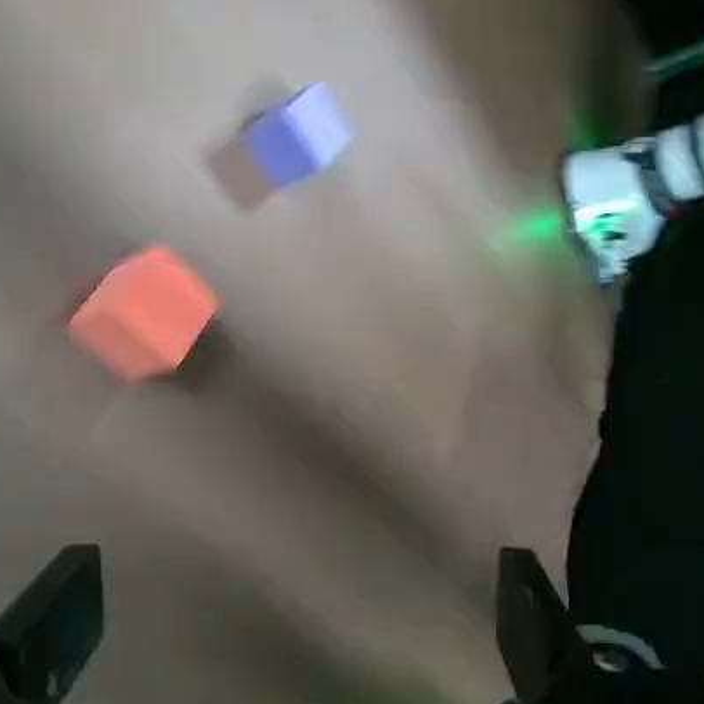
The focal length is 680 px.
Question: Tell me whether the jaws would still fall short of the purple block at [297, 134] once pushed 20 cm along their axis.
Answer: yes

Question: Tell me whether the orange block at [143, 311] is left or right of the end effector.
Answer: left

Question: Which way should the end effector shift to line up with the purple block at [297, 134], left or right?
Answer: left

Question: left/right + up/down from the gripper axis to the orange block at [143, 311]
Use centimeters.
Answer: 12.5 to the left / 3.4 up

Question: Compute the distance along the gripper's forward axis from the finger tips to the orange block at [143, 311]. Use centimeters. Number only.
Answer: 28.8

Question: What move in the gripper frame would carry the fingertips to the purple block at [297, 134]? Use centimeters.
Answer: 3.0 to the left / 16.1 up / 37.5 forward

